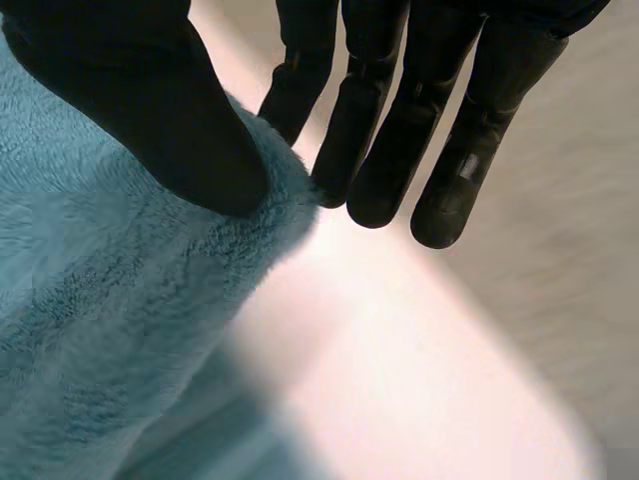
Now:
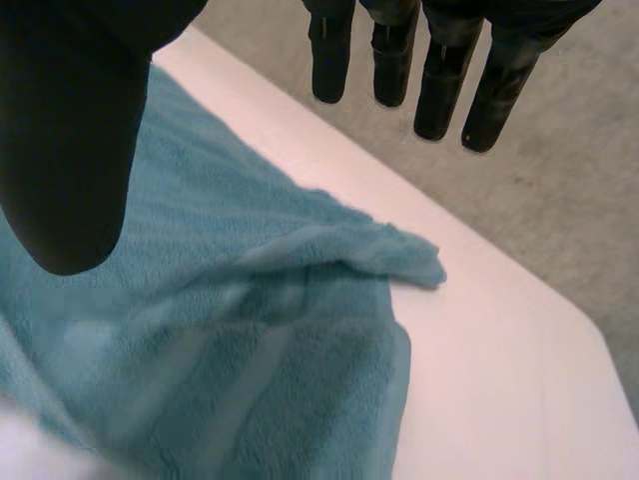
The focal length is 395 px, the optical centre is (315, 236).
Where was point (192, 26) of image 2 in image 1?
[256, 17]
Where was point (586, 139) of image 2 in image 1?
out of view
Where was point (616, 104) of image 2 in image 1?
out of view
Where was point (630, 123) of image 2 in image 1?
out of view
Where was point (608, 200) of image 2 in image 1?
out of view
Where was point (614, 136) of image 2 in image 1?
out of view
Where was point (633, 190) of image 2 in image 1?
out of view
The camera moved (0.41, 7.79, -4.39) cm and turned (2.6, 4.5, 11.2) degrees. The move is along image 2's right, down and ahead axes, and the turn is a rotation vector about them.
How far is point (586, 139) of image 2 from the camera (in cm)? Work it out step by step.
Same point in image 1: out of view, so can't triangulate
Depth by eye ≈ 56.5 cm
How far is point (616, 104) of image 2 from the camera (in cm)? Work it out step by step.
Same point in image 1: out of view, so can't triangulate
Depth by eye ≈ 53.9 cm
